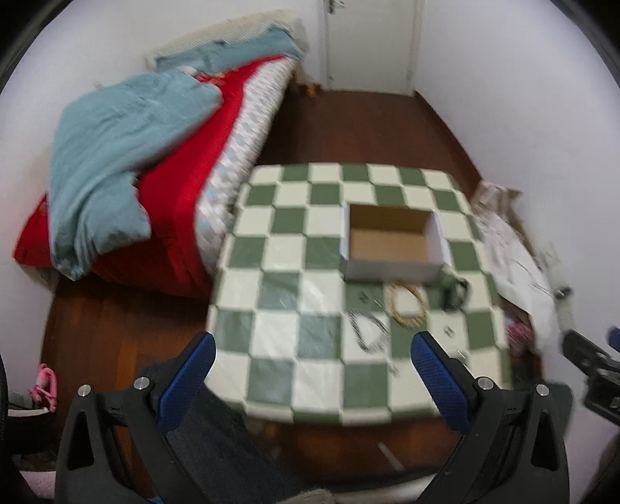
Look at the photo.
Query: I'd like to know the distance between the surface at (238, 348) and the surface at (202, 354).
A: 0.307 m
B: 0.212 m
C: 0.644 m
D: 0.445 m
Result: A
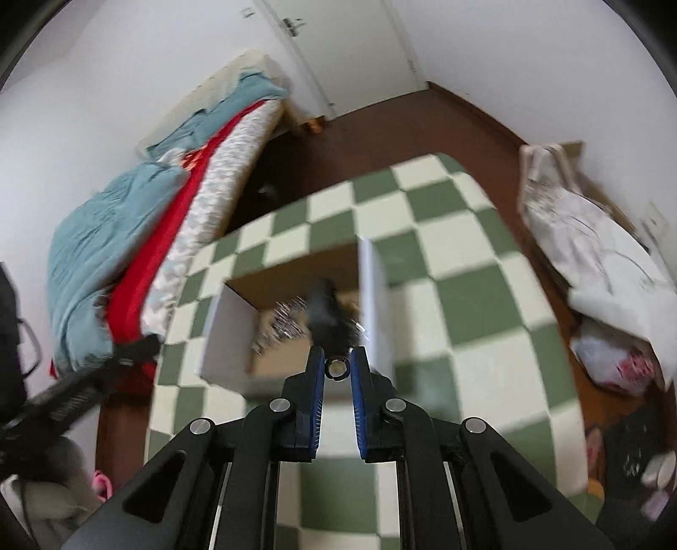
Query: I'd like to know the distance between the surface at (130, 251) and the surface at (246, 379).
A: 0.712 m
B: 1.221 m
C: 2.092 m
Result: A
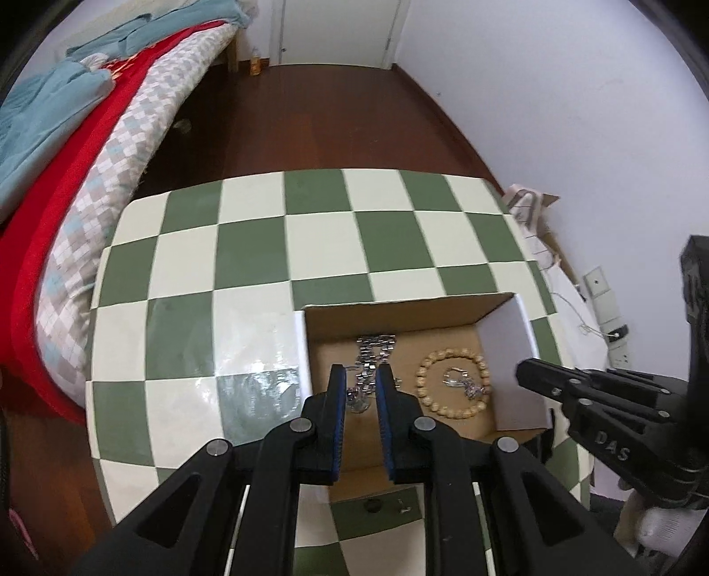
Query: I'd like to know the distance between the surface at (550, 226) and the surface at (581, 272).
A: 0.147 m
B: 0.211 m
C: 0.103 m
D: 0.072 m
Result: B
